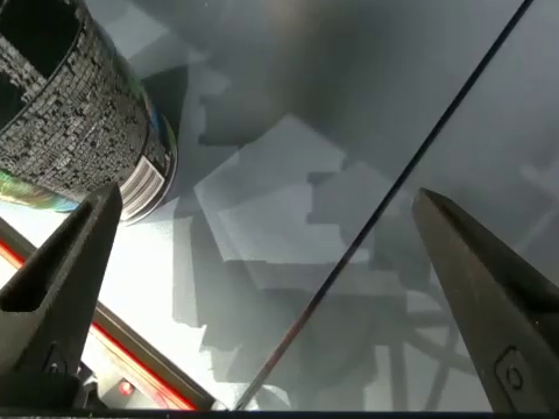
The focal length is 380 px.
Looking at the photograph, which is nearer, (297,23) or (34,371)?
(34,371)

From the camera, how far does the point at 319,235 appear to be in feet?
0.556

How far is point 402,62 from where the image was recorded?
0.191 m

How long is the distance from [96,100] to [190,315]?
0.314ft

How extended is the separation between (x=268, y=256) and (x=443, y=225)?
7.7cm

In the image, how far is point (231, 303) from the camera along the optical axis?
0.525 feet

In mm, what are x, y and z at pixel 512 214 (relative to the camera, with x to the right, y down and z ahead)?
(102, 2, 177)

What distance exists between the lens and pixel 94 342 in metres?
0.157

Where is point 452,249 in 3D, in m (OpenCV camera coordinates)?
(0.045, 0.011, 0.105)

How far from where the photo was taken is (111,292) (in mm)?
158

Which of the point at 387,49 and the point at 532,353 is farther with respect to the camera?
the point at 387,49

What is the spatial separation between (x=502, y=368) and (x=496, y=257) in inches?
0.96

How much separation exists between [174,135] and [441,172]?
0.400 feet

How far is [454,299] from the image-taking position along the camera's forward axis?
0.105 metres

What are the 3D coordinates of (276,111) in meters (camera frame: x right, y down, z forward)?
(-0.002, -0.047, 0.181)

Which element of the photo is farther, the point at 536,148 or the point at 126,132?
the point at 536,148

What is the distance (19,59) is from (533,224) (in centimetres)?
19.7

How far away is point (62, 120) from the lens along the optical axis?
90 millimetres

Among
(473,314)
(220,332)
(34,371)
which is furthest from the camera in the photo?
(220,332)

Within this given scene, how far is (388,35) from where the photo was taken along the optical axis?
19.5 centimetres

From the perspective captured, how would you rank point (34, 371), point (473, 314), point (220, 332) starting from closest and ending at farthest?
1. point (34, 371)
2. point (473, 314)
3. point (220, 332)

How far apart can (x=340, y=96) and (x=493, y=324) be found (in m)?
0.127

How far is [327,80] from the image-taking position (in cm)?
18.7
